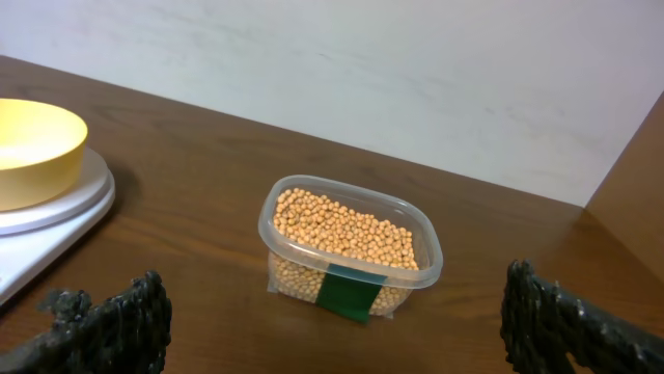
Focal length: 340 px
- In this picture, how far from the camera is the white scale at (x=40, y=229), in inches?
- 10.4 in
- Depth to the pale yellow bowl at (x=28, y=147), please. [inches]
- 12.0 in
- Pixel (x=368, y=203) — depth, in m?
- 0.347 m
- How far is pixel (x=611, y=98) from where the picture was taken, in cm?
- 58.2 cm
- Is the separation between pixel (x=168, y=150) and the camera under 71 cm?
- yes
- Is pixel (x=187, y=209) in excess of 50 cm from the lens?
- no
